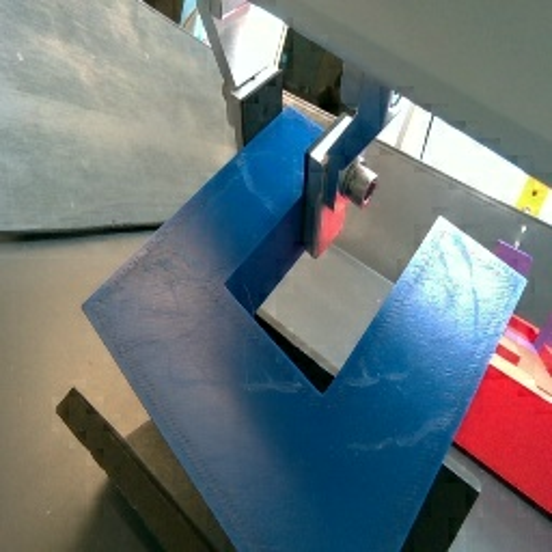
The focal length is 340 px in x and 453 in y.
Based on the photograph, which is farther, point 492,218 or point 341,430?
point 492,218

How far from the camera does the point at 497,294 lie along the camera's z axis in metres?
0.10

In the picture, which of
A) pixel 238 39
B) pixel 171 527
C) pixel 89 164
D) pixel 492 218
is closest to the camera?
pixel 171 527

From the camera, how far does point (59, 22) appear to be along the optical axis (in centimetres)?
28.1

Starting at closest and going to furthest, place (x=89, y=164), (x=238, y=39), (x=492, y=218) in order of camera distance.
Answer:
(x=238, y=39) → (x=89, y=164) → (x=492, y=218)

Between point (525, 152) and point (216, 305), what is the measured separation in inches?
3.17

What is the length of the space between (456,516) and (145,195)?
0.958ft

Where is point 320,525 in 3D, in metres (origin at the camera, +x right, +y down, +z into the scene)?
(0.012, 0.044, 0.079)

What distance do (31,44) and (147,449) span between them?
10.14 inches

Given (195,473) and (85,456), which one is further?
(85,456)

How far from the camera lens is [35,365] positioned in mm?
151

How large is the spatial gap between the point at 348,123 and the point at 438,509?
111 mm

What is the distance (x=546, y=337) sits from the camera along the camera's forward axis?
344 millimetres

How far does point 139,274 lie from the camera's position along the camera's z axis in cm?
11.0

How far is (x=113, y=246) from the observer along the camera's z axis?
26.3 centimetres

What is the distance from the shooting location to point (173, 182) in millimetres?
351

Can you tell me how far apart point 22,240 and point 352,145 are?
8.67 inches

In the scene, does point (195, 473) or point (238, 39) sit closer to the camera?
point (195, 473)

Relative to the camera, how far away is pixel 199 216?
0.392ft

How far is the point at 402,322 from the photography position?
10.0 centimetres

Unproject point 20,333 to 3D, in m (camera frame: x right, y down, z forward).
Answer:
(-0.121, 0.021, 0.162)

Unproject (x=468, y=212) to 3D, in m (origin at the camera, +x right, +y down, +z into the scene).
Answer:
(0.293, -0.070, 0.491)

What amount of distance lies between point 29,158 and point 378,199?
1.516 ft
